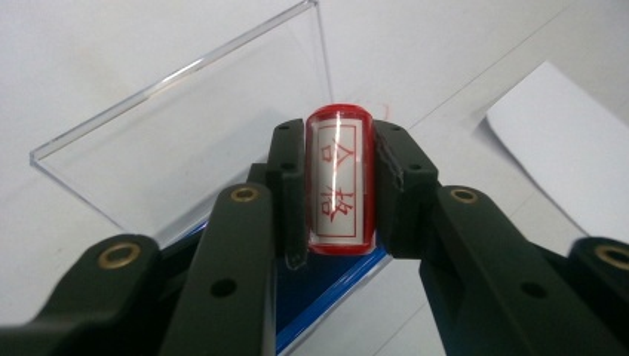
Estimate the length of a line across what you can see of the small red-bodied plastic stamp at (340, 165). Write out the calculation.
Real size ≈ 4.7 cm
Endpoints: (340, 104), (340, 254)
Size in pixels = 254 - 104 = 150 px
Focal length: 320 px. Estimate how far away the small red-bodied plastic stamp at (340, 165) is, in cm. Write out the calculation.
Distance from the camera = focal length × real size / size in pixels = 320 × 4.7 / 150 = 10.0 cm
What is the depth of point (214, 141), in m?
0.223
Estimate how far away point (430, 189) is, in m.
0.083
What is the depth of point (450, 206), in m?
0.075
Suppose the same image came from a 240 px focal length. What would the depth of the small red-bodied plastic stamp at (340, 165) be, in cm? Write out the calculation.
Distance from the camera = focal length × real size / size in pixels = 240 × 4.7 / 150 = 7.5 cm
